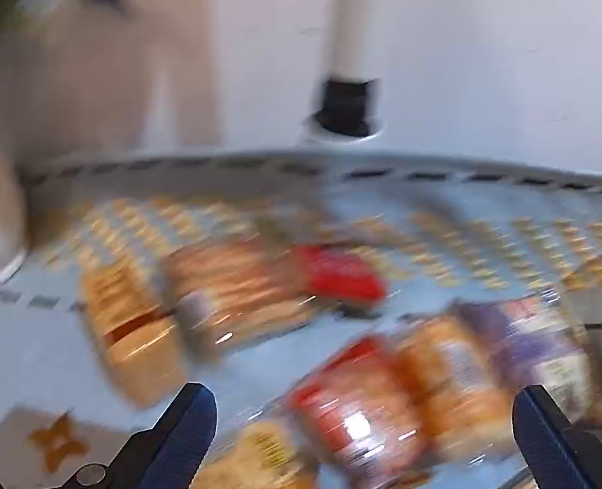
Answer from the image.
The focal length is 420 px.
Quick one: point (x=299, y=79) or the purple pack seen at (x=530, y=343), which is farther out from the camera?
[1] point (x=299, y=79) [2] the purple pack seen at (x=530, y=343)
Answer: [1] point (x=299, y=79)
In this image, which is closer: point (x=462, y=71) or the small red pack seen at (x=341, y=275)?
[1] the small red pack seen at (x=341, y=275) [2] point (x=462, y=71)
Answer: [1] the small red pack seen at (x=341, y=275)
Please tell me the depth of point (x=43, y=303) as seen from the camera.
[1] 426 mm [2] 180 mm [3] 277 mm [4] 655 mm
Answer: [3] 277 mm
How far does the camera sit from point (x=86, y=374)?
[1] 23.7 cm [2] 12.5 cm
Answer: [1] 23.7 cm
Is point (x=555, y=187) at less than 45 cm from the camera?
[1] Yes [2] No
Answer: [1] Yes
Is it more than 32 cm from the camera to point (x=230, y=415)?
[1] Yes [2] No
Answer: [2] No
